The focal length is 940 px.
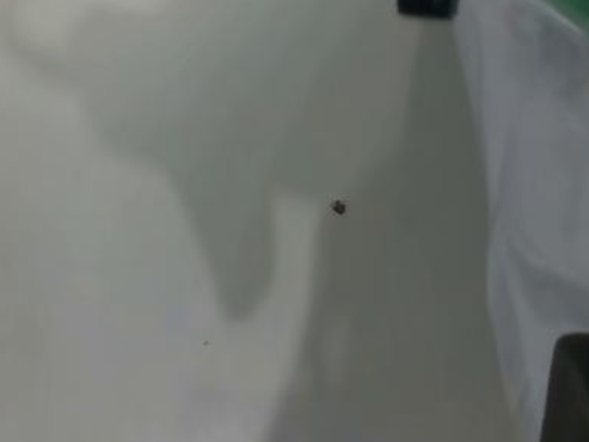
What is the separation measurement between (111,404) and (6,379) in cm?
3.0

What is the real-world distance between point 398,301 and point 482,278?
2.8 cm

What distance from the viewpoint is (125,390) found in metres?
0.272

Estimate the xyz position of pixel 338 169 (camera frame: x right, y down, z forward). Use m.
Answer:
(0.014, -0.017, 0.304)

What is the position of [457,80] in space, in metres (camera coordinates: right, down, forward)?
(0.055, -0.048, 0.319)

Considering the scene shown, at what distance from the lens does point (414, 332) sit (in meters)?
0.290

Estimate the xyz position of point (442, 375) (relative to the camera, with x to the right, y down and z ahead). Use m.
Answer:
(0.045, 0.047, 0.287)

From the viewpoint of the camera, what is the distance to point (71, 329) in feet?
0.902

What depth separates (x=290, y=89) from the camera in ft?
1.018

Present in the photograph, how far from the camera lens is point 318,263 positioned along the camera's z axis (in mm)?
293

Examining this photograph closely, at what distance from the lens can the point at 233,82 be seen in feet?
1.011

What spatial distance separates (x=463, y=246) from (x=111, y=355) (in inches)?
4.53

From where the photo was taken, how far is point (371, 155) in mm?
307

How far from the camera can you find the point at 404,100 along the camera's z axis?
0.315 m

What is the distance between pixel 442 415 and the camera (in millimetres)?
283

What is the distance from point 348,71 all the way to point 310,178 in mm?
42

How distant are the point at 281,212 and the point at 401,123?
0.052m

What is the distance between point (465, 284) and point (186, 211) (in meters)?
0.091
